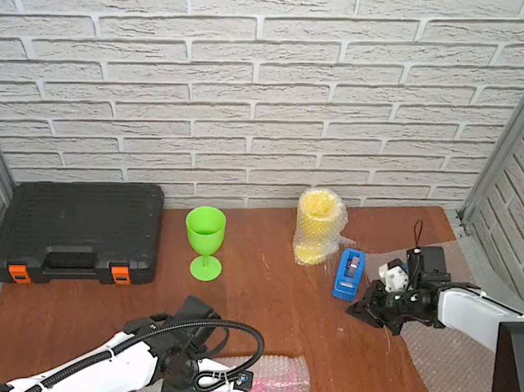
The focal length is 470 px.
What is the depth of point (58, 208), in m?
1.136
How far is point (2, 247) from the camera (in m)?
1.045
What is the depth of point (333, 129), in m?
1.084
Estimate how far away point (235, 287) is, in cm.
108.9
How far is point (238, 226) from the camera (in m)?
1.206
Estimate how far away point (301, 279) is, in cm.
110.2
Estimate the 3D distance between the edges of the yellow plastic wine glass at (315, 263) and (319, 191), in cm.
17.4
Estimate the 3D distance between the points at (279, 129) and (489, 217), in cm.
58.3
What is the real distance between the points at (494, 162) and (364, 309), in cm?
55.2
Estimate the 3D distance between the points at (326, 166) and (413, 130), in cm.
21.2
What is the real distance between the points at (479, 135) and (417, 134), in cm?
14.2
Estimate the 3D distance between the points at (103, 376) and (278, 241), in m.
0.718
